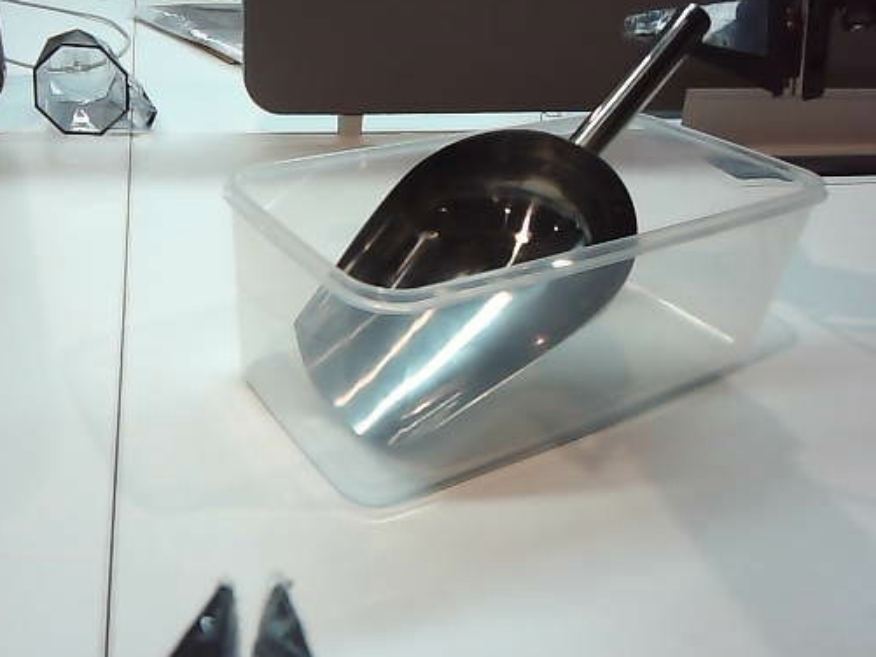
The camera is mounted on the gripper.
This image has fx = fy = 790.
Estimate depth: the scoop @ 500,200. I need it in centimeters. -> 34.5 centimetres
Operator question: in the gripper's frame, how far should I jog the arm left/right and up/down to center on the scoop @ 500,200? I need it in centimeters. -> 8.0 centimetres to the right, 5.0 centimetres down
